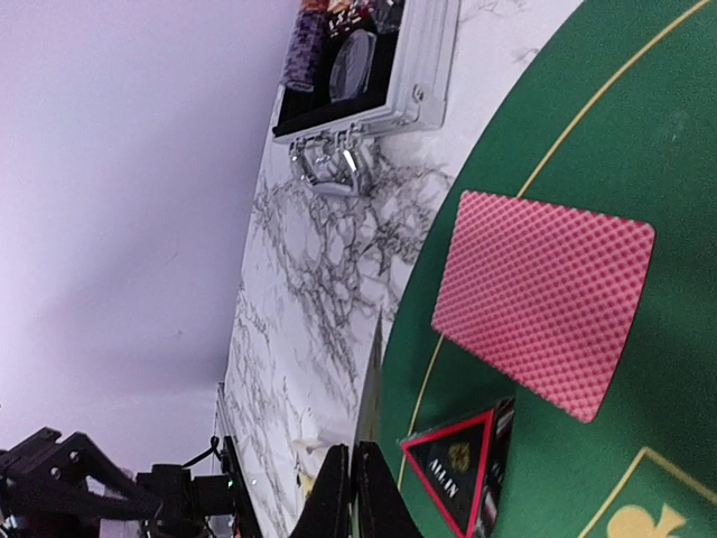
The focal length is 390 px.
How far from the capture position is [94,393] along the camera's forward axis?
56.5 cm

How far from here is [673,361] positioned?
0.078 meters

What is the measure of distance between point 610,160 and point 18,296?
706 millimetres

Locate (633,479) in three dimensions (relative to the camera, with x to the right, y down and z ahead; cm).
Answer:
(8.4, 6.3, 8.0)

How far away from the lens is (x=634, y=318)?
0.299 ft

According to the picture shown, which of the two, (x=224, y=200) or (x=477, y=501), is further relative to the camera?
(x=224, y=200)

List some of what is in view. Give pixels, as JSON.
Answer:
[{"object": "single card", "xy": [370, 376]}]

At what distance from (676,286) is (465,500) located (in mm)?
107

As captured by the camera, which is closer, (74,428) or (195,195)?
(195,195)

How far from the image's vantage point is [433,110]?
0.178 meters

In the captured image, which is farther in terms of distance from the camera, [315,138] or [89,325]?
[89,325]

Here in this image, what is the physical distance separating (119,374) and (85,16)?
0.573 metres

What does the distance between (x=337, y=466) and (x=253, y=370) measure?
0.392 m

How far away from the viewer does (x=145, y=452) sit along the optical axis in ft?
2.127

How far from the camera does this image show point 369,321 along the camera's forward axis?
228 millimetres

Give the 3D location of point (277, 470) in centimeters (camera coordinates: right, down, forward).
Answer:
(-7.4, 20.9, 35.3)

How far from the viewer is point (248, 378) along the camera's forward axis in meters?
0.469

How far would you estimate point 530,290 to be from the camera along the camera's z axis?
0.416 feet
